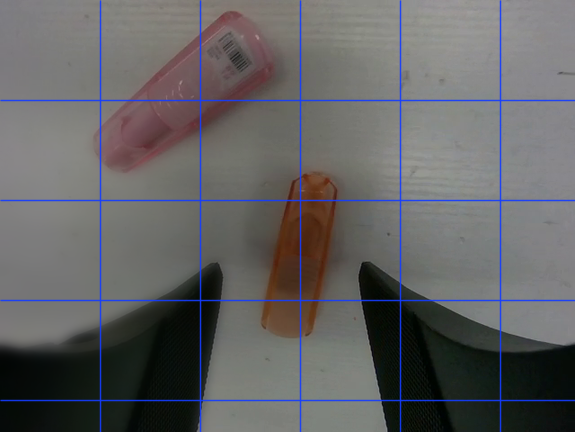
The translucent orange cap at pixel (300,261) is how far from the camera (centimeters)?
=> 16.1
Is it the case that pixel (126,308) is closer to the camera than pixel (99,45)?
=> nope
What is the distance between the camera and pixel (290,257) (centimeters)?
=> 16.1
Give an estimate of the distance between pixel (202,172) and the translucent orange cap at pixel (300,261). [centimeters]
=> 6.0
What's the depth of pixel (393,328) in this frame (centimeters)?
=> 10.3
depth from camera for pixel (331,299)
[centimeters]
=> 18.3
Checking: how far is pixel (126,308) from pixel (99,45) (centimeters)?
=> 13.2
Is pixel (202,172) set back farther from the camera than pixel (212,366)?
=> nope
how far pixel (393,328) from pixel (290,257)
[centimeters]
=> 6.8
